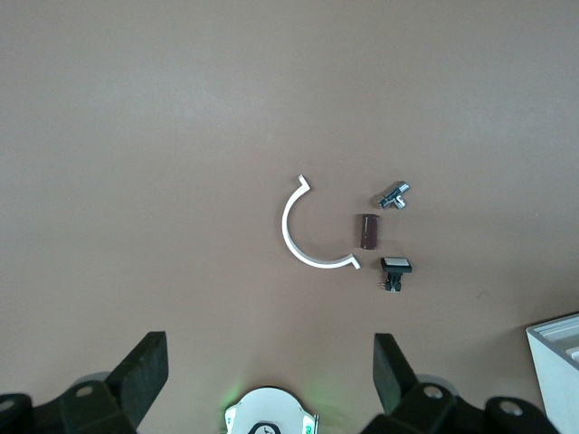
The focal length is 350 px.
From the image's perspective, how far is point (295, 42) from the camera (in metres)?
0.588

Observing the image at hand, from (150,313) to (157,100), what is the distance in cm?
41.1

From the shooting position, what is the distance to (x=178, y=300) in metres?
0.695

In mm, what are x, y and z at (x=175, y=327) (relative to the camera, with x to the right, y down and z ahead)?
(-238, 217, 708)

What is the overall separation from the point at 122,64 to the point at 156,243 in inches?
12.81

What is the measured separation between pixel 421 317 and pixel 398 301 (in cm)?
5.7

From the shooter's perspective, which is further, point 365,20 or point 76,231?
point 76,231

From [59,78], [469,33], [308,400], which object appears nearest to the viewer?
[469,33]

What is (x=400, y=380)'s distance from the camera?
4.51 inches

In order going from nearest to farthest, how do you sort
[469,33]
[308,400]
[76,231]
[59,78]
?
[469,33] < [59,78] < [76,231] < [308,400]

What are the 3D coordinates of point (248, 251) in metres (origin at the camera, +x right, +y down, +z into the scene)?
(-0.084, 0.059, 0.668)

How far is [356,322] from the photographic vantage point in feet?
2.257

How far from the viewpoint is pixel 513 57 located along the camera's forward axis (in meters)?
0.578

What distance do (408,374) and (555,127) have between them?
67.0cm

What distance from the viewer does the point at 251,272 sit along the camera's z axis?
677 millimetres

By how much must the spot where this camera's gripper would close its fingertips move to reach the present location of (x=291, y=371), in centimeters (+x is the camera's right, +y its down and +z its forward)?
(0.9, 24.6, 55.2)

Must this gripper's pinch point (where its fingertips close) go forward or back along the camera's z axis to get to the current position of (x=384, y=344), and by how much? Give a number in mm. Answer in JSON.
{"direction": "back", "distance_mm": 27}

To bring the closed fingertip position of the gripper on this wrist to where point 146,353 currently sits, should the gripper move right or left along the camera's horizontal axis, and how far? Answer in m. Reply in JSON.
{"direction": "left", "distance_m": 0.045}

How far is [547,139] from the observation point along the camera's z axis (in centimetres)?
60.2

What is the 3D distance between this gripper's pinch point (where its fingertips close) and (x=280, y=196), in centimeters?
49.1

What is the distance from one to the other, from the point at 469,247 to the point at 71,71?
0.786m

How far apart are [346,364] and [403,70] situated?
1.850ft

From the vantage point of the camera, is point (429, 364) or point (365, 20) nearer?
point (365, 20)

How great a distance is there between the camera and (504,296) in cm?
66.5

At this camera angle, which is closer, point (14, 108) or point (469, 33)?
point (469, 33)

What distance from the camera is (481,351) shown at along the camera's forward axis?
2.263 ft

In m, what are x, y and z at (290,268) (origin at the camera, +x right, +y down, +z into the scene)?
(-0.003, 0.092, 0.671)
